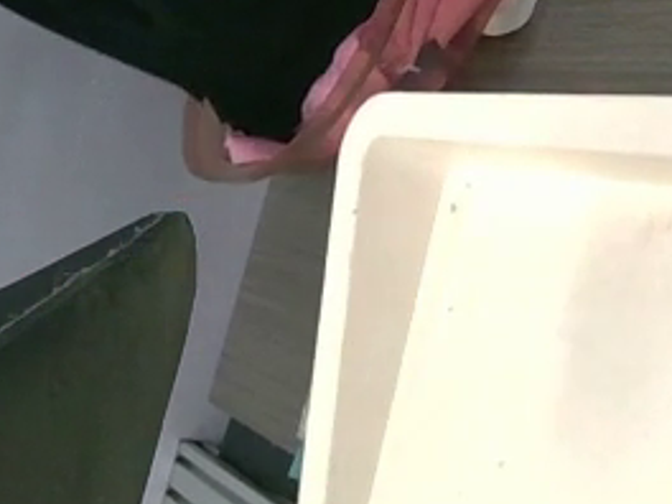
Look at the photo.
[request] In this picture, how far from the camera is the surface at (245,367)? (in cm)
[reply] about 91.0 centimeters
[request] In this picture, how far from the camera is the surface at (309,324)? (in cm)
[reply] about 84.4 centimeters
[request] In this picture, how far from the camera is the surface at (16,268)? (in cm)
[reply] about 86.2 centimeters
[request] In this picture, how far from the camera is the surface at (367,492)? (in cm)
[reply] about 34.7 centimeters
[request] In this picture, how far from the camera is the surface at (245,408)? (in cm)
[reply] about 89.6 centimeters
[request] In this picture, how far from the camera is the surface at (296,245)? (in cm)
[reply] about 88.4 centimeters
